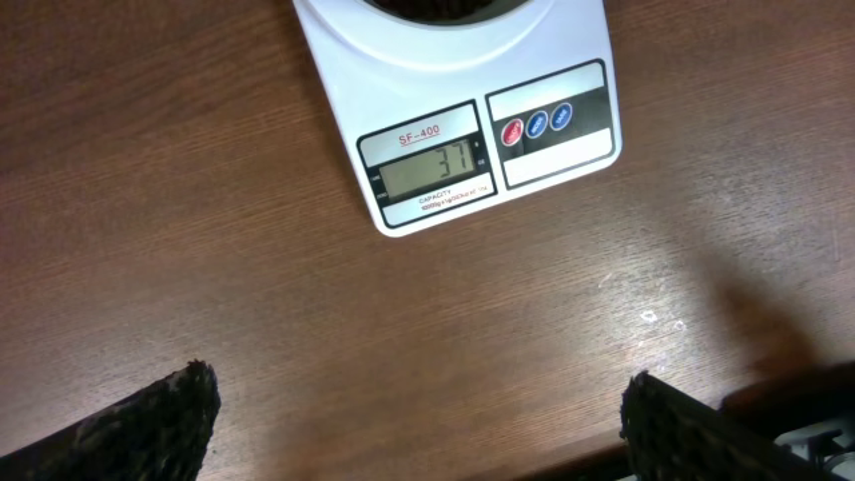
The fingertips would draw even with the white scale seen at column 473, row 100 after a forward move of 7 in.
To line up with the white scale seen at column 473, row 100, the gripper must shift right.
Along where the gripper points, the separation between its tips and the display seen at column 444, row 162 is 7 in.
